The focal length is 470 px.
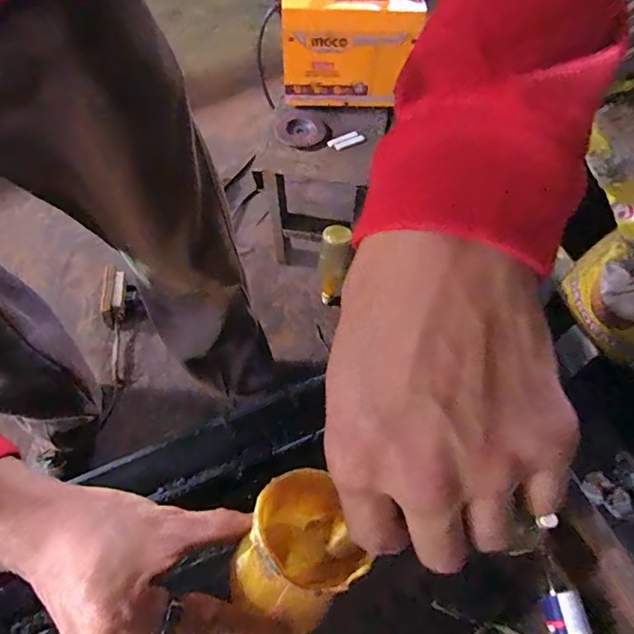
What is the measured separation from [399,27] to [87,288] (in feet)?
2.859

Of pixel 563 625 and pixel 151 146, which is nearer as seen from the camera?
pixel 151 146

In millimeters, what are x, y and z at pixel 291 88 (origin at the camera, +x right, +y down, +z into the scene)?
(-49, -449, 950)

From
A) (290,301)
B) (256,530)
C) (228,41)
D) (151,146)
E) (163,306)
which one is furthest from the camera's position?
(228,41)

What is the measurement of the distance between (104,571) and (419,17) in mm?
960

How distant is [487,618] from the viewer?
780 millimetres

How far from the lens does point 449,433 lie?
0.450 feet

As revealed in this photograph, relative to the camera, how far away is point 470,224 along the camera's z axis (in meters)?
0.134

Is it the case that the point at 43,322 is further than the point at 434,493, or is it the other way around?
the point at 43,322

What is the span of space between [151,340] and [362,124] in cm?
63.1

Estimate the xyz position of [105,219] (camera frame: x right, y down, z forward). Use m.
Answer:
(-0.244, -0.112, 0.552)

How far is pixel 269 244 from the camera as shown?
3.780 ft

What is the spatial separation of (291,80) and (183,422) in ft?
2.286

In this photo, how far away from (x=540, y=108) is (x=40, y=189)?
51.6 cm

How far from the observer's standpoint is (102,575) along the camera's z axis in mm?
204

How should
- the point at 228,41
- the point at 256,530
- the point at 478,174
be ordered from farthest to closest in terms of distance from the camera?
the point at 228,41, the point at 256,530, the point at 478,174

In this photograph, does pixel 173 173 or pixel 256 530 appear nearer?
pixel 256 530

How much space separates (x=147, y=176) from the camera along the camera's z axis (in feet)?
1.582

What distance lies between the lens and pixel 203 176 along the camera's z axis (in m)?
0.538

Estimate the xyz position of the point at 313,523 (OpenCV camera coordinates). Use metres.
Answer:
(-0.002, 0.112, 0.251)

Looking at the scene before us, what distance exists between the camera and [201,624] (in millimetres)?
204

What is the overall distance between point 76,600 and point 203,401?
77.7cm

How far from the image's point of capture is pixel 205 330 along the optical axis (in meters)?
0.717
